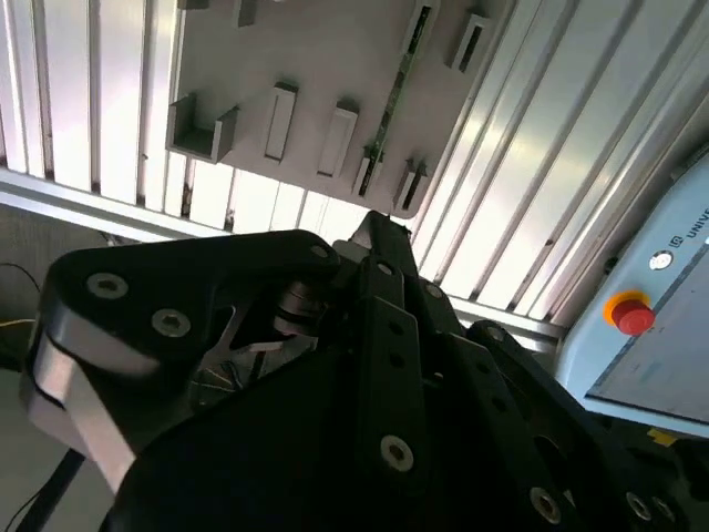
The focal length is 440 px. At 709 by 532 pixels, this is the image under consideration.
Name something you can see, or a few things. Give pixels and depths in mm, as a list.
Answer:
- red push button [632, 316]: 352 mm

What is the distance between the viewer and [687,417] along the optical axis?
1.454 ft

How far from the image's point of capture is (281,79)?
320mm

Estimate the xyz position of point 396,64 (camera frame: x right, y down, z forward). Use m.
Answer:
(0.031, -0.141, 0.312)

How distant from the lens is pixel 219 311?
0.098 m

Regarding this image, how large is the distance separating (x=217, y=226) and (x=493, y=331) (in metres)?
0.320

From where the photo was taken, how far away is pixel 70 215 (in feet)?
1.300

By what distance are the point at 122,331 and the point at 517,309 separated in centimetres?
41.2

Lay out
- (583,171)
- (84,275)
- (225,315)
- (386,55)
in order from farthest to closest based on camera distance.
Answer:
(583,171)
(386,55)
(225,315)
(84,275)

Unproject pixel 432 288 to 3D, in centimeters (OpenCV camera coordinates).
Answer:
(2.4, 0.8, 13.4)

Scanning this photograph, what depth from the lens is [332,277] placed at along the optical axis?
0.382 feet

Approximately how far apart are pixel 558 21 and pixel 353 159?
6.74 inches

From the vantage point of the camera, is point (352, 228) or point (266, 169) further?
point (352, 228)

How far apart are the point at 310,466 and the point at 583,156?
0.358 metres

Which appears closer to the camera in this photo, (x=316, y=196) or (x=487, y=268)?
(x=316, y=196)

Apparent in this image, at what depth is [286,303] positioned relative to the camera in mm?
113

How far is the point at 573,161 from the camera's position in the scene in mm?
348

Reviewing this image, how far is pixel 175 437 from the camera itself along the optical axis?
0.060 metres
